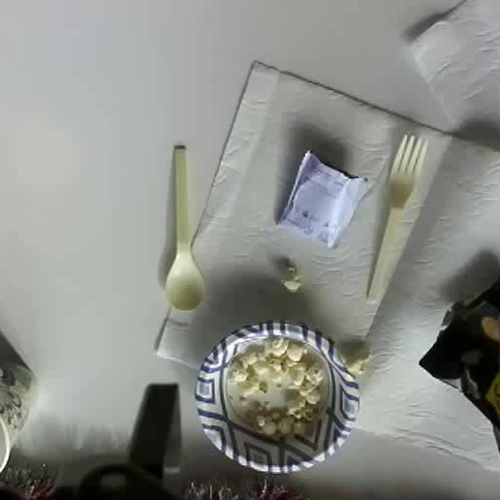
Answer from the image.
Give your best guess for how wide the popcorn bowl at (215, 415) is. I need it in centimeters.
Approximately 14.5 centimeters.

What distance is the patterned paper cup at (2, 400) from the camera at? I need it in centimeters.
About 62.1 centimeters.

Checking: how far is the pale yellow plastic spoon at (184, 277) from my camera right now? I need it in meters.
The camera is 0.657 meters from the pale yellow plastic spoon at (184, 277).

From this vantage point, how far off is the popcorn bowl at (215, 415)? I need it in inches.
Close to 26.2 inches.

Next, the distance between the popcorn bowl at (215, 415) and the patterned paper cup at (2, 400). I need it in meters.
About 0.191 meters apart.

